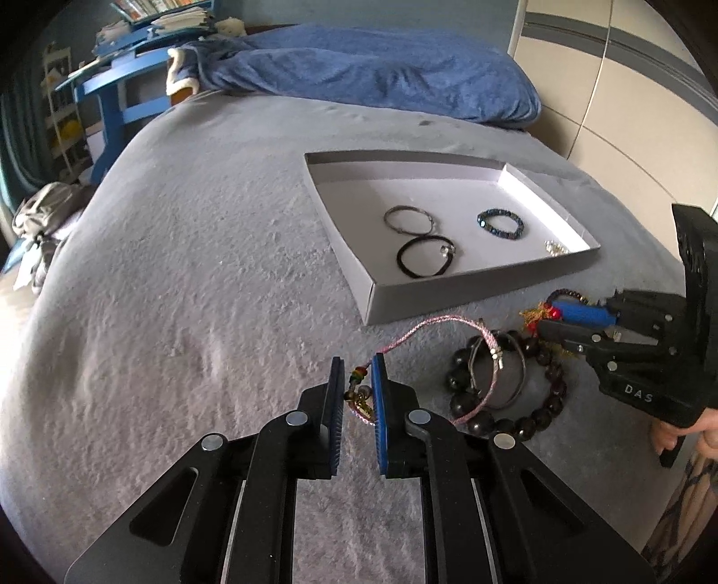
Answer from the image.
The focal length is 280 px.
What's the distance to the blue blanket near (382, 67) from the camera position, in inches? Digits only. 27.0
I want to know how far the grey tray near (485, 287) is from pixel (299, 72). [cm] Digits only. 90.5
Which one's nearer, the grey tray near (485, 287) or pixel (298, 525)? pixel (298, 525)
